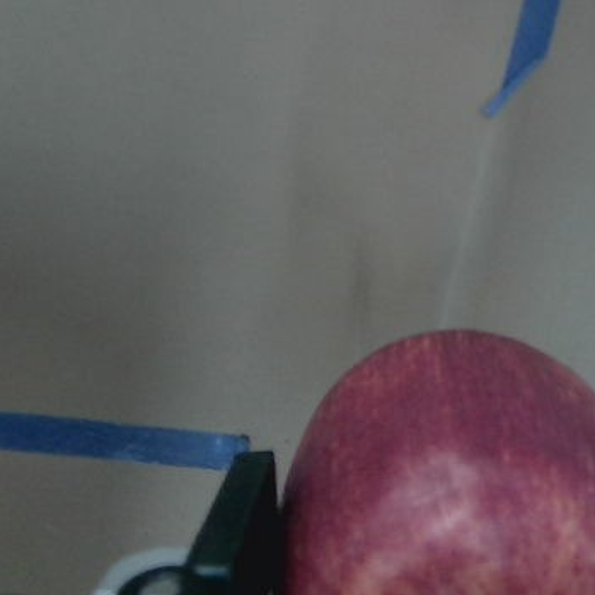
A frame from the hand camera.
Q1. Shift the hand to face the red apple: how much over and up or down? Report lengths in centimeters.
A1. 0.5 centimetres to the left, 2.2 centimetres up

